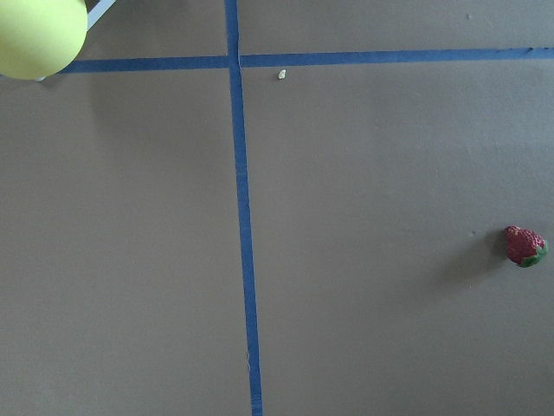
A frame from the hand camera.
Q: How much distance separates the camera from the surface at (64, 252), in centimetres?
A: Approximately 33.5 centimetres.
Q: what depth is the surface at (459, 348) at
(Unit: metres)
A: Approximately 0.375 metres.
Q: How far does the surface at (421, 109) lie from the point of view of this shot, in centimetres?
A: Approximately 35.2 centimetres.
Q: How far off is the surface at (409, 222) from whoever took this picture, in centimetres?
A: Approximately 36.0 centimetres.
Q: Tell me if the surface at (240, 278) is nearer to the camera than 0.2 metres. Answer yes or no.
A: No.
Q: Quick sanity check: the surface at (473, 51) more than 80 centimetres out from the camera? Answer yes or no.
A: No.
